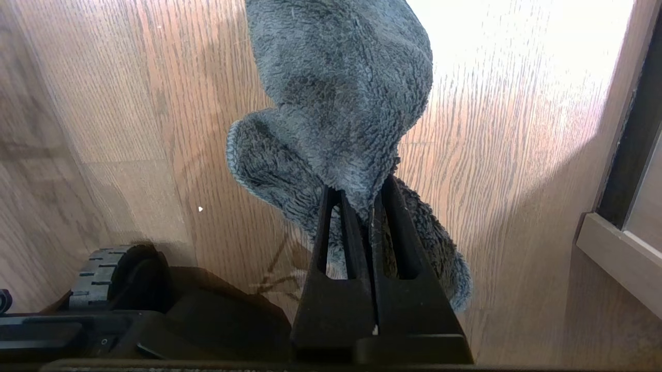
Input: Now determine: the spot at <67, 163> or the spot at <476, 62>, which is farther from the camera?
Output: The spot at <67, 163>
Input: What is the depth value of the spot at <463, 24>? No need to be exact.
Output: 396mm
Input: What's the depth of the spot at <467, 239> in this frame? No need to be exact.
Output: 533mm
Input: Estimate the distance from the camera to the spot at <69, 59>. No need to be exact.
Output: 424mm
